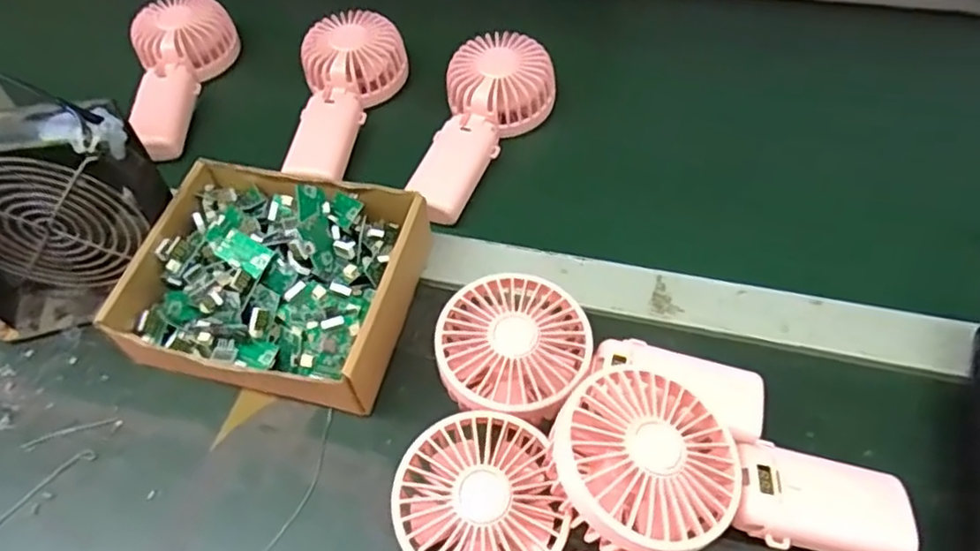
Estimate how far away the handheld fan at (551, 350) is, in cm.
37.9
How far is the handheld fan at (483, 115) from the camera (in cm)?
51.0
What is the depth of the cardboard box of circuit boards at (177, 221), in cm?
42.5
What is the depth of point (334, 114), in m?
0.523
